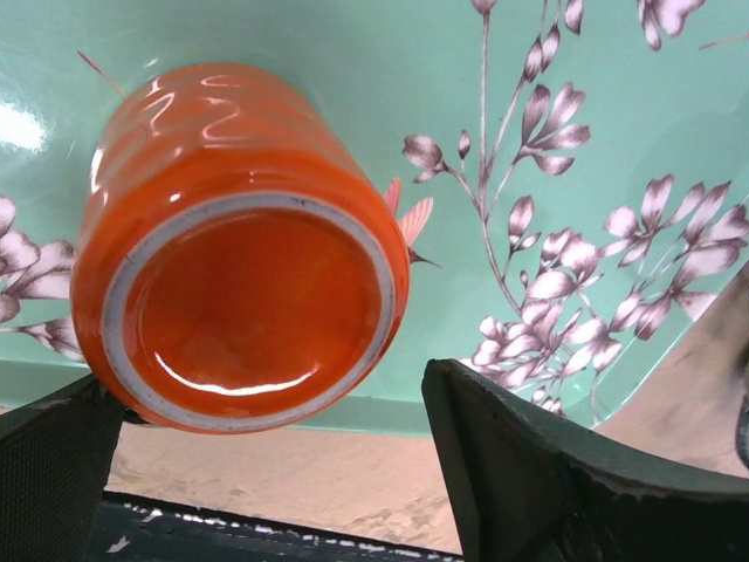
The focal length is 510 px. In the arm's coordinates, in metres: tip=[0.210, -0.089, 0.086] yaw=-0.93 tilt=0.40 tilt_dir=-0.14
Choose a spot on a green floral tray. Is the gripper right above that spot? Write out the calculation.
Green floral tray: pixel (592, 135)
Going straight down, the gripper lands at: (286, 370)
Gap right in the picture ≈ 0.157 m
Gap up in the picture ≈ 0.041 m
Picture right, in the arm's axes = (cos(yaw), sin(yaw)) = (cos(-0.93), sin(-0.93)) = (0.598, -0.802)
Picture up, in the arm's axes = (-sin(yaw), cos(yaw)) = (0.802, 0.598)
Move = gap right × picture right + gap up × picture up = 0.157 × (0.598, -0.802) + 0.041 × (0.802, 0.598) = (0.127, -0.101) m
Goal = tip + move = (0.210, -0.089) + (0.127, -0.101) = (0.337, -0.190) m
Distance to move = √(0.127² + (-0.101)²) = 0.162 m
Lined up (within 0.02 m)? 0.162 ≥ 0.02, so no
